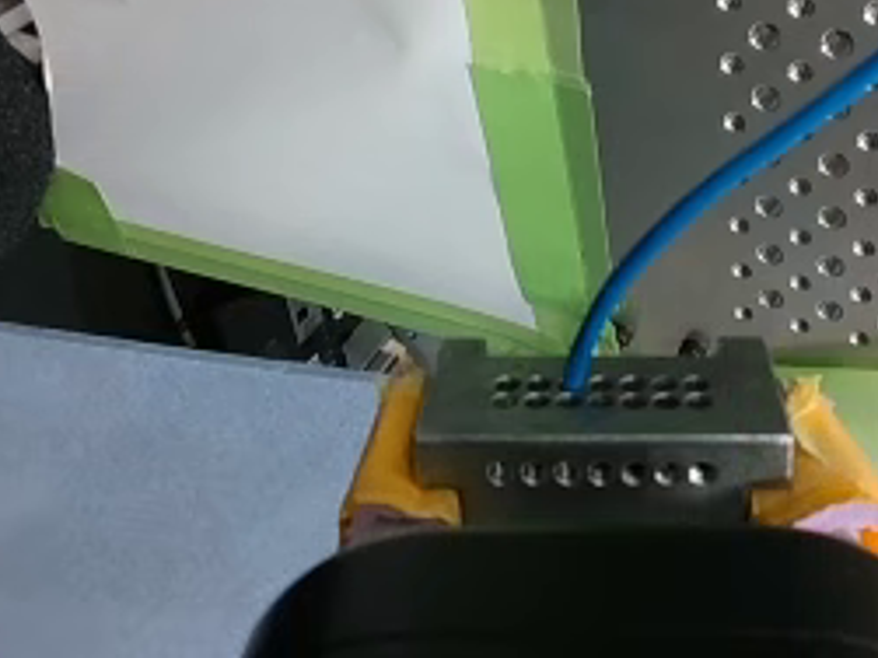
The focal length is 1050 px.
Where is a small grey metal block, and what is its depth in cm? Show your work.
Pixel: (652, 449)
Edge pixels: (418, 432), (788, 432)
Span in pixels = 788 - 418 = 370 px
Physical span ≈ 4.1 cm
Depth = focal length * physical span / span in pixels = 1050 * 4.1 / 370 = 11.6 cm
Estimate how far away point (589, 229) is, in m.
0.374
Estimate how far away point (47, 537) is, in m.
0.597
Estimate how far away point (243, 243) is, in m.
0.488
